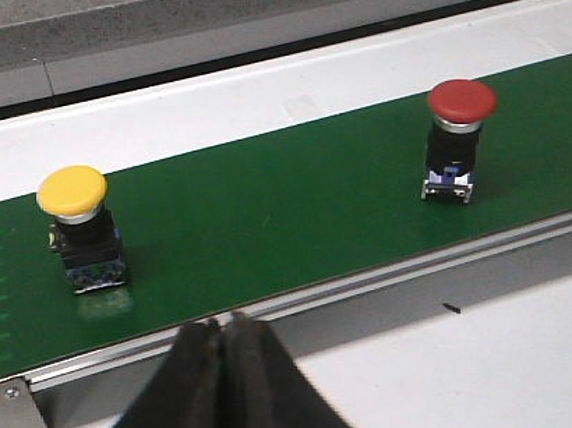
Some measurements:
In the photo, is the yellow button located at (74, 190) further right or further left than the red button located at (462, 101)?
Left

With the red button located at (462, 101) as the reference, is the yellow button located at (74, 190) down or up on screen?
Down

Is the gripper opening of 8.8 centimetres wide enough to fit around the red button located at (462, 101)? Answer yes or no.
Yes

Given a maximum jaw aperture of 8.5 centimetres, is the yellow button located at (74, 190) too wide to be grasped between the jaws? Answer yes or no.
No

